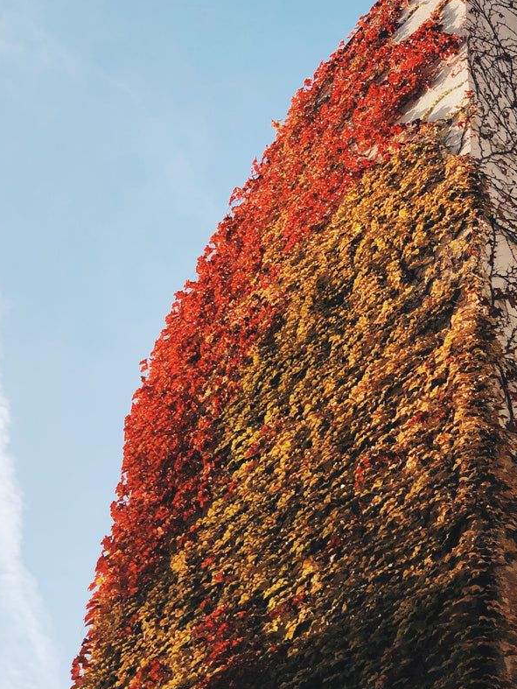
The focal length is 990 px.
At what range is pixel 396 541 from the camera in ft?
15.3

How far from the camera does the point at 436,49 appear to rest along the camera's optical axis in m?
7.16

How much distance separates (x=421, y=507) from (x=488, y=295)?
128 centimetres

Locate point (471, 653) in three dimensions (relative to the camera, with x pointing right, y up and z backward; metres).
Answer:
(0.85, -1.24, -3.89)

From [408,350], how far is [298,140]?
4082 mm

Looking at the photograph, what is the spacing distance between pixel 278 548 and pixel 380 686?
4.85ft

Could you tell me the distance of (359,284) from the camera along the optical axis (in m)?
6.41

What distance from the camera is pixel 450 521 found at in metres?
4.41

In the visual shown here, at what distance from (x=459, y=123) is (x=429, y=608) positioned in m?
3.45

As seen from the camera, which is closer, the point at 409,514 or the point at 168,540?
the point at 409,514

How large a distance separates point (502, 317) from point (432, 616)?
1.74 m

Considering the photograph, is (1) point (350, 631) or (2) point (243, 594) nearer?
(1) point (350, 631)

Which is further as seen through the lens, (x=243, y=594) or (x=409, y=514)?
(x=243, y=594)

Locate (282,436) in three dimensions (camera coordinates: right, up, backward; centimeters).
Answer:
(15, -59, -630)

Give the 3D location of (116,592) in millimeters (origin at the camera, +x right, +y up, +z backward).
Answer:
(-1081, -1891, -7522)

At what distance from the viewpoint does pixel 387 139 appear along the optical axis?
281 inches

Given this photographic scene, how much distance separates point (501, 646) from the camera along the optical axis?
387 centimetres

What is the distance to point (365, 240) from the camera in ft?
21.9

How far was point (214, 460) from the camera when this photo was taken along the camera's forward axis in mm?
7087

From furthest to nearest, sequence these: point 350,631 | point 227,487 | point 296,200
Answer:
point 296,200 → point 227,487 → point 350,631

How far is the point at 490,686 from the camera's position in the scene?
374 cm

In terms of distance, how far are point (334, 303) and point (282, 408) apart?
0.79 metres

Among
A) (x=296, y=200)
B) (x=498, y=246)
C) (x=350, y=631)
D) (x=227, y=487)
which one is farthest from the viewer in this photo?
(x=296, y=200)
